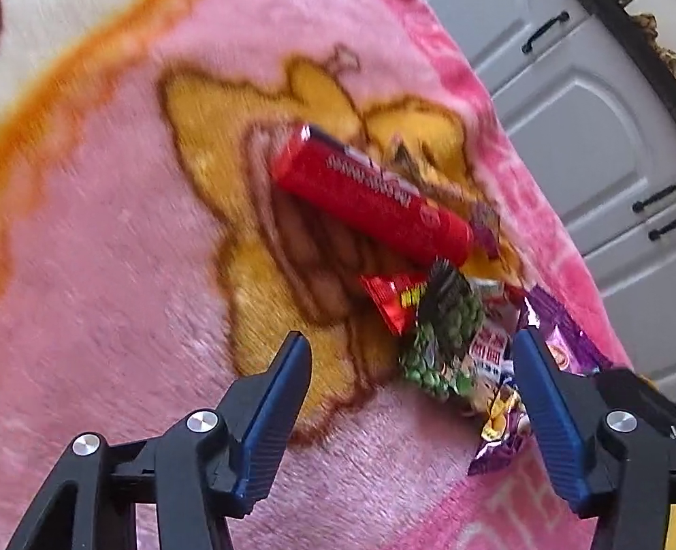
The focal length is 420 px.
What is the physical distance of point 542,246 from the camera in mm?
283

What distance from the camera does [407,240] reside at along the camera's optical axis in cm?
17.4

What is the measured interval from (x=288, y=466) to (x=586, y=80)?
0.816m

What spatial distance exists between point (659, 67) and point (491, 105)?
1.681 ft

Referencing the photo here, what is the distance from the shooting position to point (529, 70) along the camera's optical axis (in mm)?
711

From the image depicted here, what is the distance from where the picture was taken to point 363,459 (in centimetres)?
14.1

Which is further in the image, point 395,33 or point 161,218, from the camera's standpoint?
point 395,33

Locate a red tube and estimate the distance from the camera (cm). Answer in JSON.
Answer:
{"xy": [370, 201], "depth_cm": 16.3}

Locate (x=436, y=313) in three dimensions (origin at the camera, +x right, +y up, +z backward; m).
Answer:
(0.039, -0.016, -0.165)

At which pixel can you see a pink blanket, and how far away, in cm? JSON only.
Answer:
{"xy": [68, 283], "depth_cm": 11.1}

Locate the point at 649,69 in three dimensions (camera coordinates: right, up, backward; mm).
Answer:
(538, 360, -523)

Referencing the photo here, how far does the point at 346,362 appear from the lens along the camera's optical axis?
156 millimetres

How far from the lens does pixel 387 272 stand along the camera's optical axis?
0.610ft

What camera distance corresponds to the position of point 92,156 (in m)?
0.129

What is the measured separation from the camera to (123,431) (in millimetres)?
104

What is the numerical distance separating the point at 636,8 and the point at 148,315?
1439mm

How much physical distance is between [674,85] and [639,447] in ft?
2.514

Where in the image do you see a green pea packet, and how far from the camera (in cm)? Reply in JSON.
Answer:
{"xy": [442, 344], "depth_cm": 16.5}

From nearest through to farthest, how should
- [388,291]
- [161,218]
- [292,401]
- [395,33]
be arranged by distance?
1. [292,401]
2. [161,218]
3. [388,291]
4. [395,33]

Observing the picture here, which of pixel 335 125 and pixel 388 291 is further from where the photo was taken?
pixel 335 125
